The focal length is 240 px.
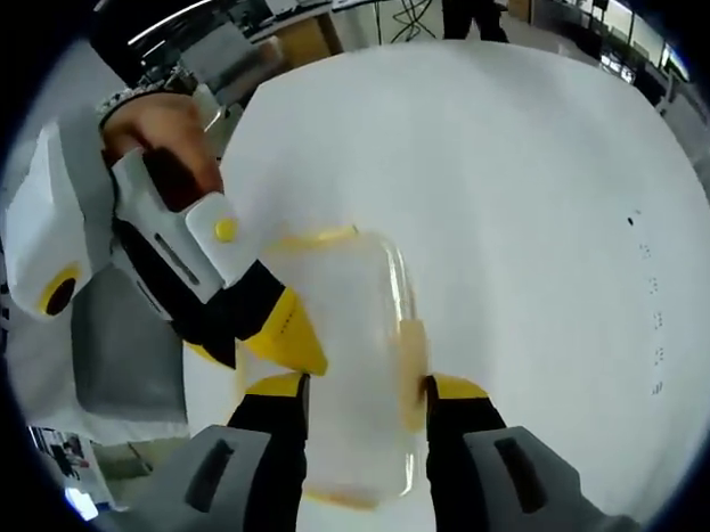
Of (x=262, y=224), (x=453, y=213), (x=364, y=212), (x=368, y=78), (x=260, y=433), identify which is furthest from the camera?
(x=368, y=78)

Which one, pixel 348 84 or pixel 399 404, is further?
pixel 348 84

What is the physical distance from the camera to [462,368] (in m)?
0.17

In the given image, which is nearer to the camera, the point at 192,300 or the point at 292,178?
the point at 192,300

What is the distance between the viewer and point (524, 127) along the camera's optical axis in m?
0.21

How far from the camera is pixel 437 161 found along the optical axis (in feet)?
0.76

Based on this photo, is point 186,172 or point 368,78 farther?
point 368,78

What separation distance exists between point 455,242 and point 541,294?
0.308 ft

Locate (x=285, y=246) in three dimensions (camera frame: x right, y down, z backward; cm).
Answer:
(-7.4, -2.1, -24.8)

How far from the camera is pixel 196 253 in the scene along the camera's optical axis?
72mm

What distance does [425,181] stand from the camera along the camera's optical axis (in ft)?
0.74

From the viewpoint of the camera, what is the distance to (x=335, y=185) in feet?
0.84

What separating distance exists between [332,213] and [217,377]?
0.751ft

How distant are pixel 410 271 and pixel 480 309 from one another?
68 millimetres

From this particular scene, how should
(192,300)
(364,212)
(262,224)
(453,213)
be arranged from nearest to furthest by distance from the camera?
(192,300)
(453,213)
(364,212)
(262,224)

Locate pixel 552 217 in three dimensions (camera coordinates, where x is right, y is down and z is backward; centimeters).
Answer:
(19.5, -5.0, -17.7)

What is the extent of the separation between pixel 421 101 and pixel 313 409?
38.8cm

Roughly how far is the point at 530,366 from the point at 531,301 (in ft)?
0.18

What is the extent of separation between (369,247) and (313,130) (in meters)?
0.21

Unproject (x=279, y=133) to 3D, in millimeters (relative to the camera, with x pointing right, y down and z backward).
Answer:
(-119, -207, -325)

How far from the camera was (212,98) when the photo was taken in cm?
110.1

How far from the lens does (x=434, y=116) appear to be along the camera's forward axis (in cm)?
25.3

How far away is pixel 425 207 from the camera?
0.713 ft
